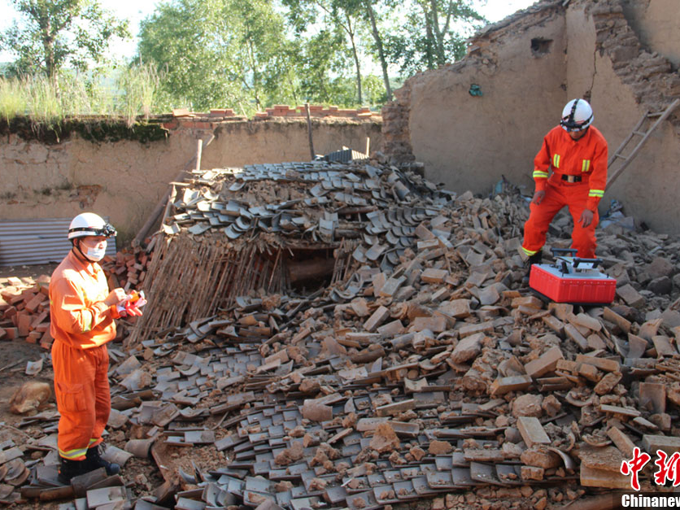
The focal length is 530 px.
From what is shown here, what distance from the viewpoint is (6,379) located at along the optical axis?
6.60 m

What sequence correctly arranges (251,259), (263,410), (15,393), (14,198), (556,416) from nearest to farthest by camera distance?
1. (556,416)
2. (263,410)
3. (15,393)
4. (251,259)
5. (14,198)

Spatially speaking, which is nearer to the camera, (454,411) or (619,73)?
(454,411)

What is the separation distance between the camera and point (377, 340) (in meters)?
5.33

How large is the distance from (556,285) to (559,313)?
244mm

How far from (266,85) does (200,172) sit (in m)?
16.0

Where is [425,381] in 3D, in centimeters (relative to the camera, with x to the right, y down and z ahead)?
(72, 107, 447)

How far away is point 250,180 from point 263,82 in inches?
672

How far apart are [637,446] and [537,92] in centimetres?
804

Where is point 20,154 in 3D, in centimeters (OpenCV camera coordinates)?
(-612, -192, 1030)

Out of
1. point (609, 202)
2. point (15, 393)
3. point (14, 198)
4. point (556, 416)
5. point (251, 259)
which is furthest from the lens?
point (14, 198)

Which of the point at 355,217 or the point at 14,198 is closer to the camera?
the point at 355,217

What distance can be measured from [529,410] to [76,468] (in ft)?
11.5

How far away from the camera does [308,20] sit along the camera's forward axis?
21.0m

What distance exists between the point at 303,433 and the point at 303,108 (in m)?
11.3

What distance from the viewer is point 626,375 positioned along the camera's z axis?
3911mm

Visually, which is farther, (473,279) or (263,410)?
(473,279)

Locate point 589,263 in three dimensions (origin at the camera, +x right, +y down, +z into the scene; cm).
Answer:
(221, 7, 465)

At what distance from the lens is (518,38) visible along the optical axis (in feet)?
31.9

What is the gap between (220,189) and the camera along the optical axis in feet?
27.4

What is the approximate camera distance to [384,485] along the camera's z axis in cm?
360

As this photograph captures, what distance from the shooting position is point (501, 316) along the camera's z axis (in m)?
5.16

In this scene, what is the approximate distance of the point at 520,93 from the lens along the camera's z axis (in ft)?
32.6
